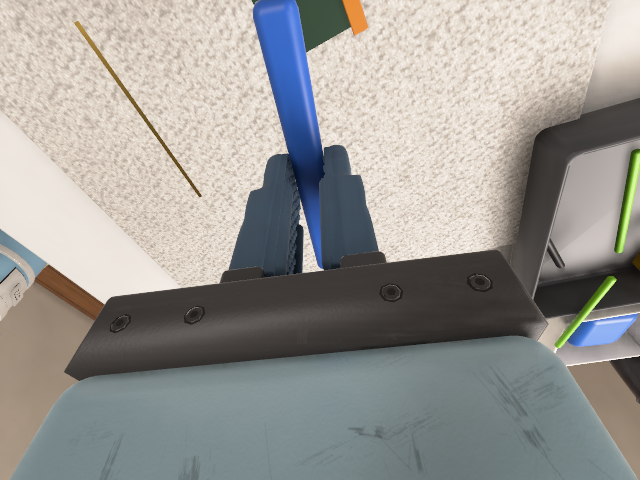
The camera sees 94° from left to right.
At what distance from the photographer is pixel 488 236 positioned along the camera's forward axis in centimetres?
38.4

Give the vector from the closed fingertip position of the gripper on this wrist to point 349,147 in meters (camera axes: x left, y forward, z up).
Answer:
(-0.034, 0.149, 0.060)

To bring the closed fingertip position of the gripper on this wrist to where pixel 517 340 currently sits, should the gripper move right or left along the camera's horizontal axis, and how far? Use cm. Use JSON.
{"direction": "right", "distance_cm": 3.8}

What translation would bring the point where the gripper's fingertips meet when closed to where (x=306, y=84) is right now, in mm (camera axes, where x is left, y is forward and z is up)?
(1, -36, 27)

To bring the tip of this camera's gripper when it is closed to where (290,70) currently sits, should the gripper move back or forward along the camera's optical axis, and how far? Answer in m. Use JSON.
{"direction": "back", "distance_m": 0.040}

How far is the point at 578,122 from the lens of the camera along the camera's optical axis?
11.00 inches

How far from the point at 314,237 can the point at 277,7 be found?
106mm

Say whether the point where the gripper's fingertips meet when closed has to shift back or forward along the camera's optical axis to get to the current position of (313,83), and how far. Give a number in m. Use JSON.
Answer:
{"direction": "forward", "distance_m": 0.109}

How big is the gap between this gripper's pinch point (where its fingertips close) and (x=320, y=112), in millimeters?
152

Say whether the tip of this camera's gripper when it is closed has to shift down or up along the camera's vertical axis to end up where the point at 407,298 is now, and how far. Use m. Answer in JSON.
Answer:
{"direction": "down", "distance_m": 0.044}

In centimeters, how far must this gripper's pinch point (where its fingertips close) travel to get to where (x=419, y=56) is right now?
17.6

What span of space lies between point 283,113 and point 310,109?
1.1 cm

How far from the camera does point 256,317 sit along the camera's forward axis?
0.063 meters

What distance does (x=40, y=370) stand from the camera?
60.26 inches

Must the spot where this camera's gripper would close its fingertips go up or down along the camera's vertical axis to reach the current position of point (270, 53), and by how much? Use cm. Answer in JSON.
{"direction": "up", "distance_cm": 3.4}

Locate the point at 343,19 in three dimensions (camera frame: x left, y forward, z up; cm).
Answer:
(-1.8, 22.9, 16.9)

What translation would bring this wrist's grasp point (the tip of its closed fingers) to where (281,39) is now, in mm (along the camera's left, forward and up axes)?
(9, -47, 36)

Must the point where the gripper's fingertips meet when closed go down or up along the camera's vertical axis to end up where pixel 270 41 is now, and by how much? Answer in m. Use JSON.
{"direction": "up", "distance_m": 0.036}

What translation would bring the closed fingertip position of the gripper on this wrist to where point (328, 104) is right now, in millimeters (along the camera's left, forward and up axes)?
(-12, 121, 90)
